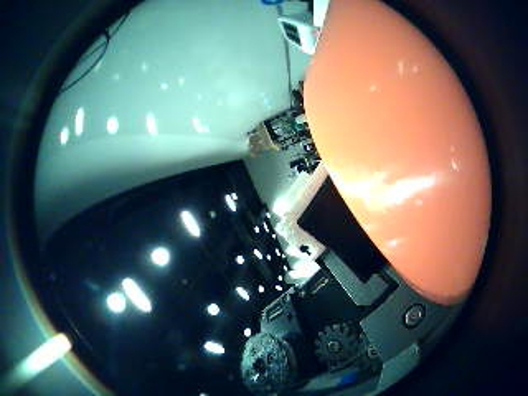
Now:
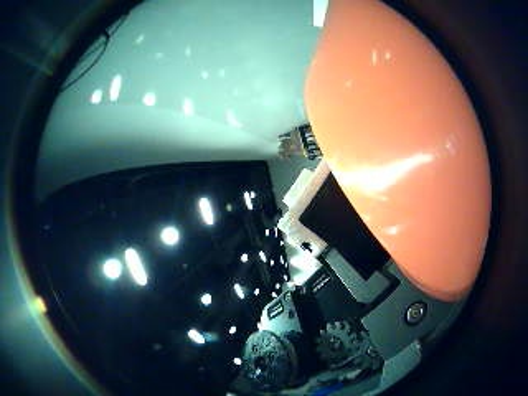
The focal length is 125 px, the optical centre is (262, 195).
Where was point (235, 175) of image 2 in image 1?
[212, 180]
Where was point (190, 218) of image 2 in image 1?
[177, 234]
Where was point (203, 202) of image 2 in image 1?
[186, 215]
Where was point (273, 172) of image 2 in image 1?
[249, 169]
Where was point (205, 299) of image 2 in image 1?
[212, 309]
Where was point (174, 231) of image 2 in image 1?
[163, 251]
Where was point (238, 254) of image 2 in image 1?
[232, 257]
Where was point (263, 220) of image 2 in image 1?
[251, 218]
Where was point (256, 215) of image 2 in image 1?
[243, 215]
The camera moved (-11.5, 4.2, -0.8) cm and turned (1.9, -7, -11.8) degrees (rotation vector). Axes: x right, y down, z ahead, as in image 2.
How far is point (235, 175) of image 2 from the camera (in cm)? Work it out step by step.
Same point in image 1: (212, 180)
Lens distortion: small
Without the rotation = (212, 180) rotated by (-1.9, 7, 11.8) degrees = (233, 177)
Parallax in x = 233 − 235 = -2 px, too small to triangulate
Estimated depth ≈ 466.8 cm
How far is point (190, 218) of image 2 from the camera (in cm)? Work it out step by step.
Same point in image 1: (177, 234)
Lens distortion: too large to triangulate
Estimated depth ≈ 296.7 cm
